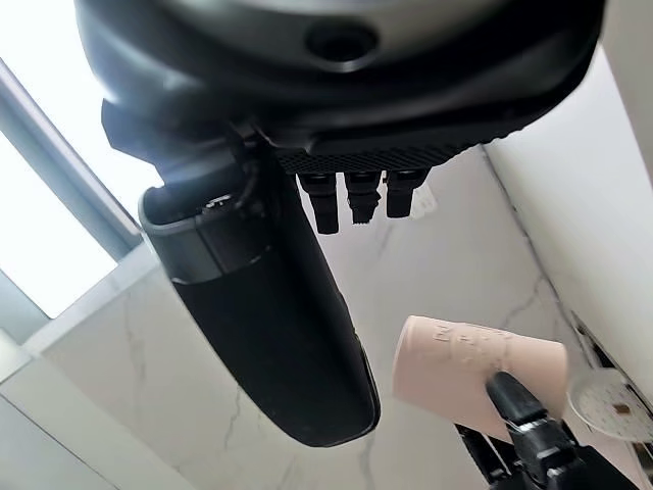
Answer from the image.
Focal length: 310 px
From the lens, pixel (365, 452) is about 1.082 metres away.
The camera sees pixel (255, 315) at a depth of 0.070 metres.
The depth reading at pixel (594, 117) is 0.255 metres.
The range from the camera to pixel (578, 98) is 0.263 metres.
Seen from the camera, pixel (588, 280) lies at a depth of 0.487 metres.
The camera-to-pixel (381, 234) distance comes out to 0.784 metres.
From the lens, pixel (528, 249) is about 0.719 metres away.
